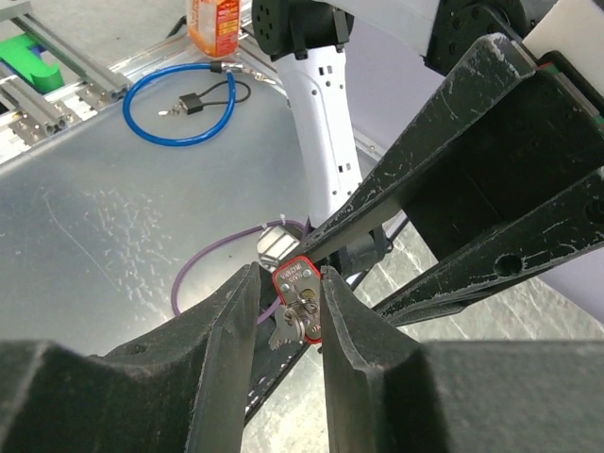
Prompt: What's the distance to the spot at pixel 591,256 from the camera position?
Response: Approx. 63.2 cm.

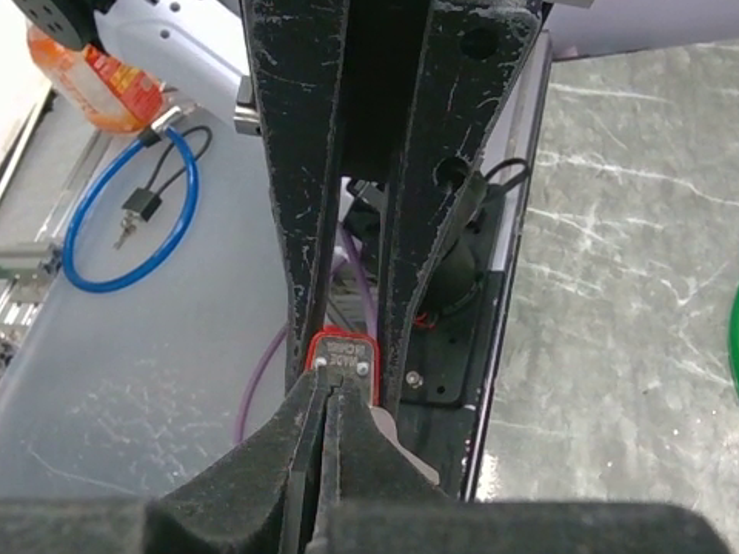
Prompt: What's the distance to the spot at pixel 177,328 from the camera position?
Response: Approx. 61.9 cm.

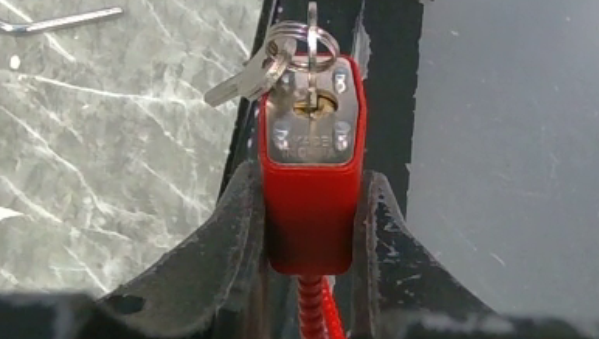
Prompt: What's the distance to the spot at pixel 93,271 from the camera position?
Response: Approx. 38.0 cm.

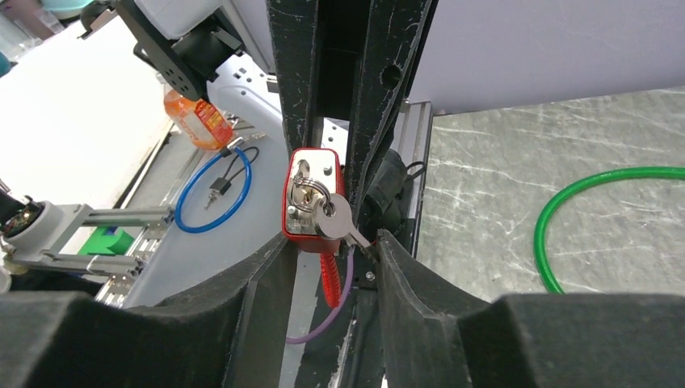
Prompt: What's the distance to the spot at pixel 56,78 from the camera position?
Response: Approx. 213.2 cm.

